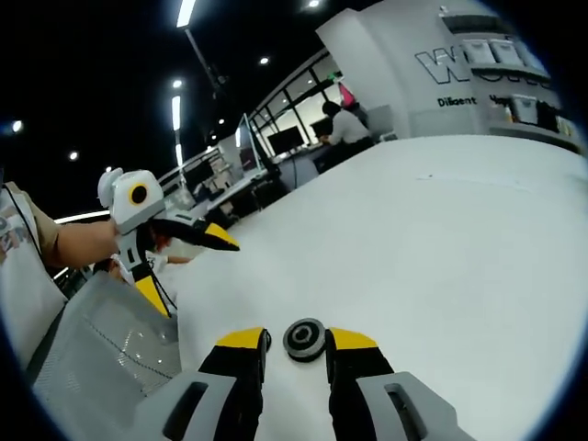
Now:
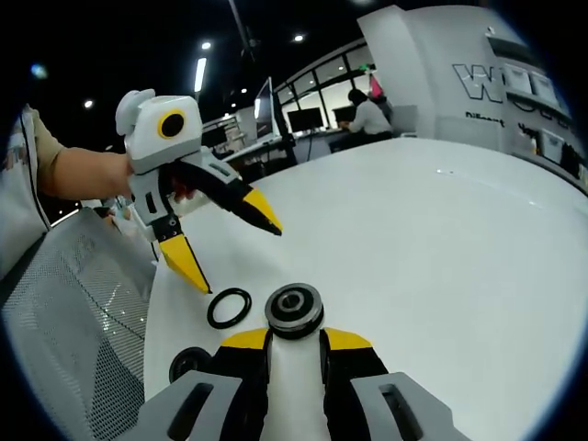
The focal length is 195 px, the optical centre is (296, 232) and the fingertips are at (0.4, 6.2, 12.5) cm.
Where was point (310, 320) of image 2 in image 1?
[319, 346]
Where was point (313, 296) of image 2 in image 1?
[318, 327]
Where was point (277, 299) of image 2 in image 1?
[292, 333]
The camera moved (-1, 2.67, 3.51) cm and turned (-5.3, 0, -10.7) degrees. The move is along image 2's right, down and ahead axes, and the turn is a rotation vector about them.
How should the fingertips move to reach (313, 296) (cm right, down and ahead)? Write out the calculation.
Same point in image 1: (318, 327)
Lens distortion: too large to triangulate
Estimated depth ≈ 13.4 cm
Right of the camera = (x - centre x) * depth / focal length = (313 - 296) * 13.4 / 195 = 1.2 cm
Down from the camera = (y - centre y) * depth / focal length = (296 - 232) * 13.4 / 195 = 4.4 cm
From the fingertips = (right, down, depth) - fingertips = (1.2, 4.4, 13.4) - (0.4, 6.2, 12.5) = (0.8, -1.8, 0.9) cm
Between the fingers? maybe
